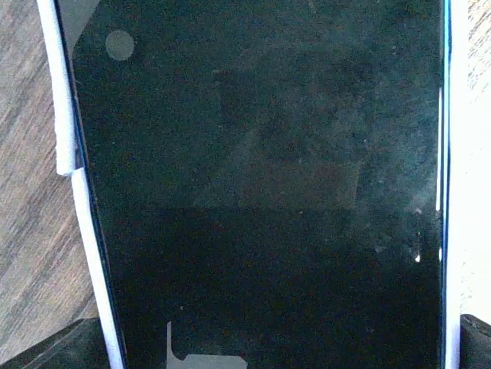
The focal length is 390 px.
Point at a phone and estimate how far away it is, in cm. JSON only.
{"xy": [253, 104], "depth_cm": 7.8}
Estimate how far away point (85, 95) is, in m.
0.079
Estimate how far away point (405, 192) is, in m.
0.080
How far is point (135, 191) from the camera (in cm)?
8.2
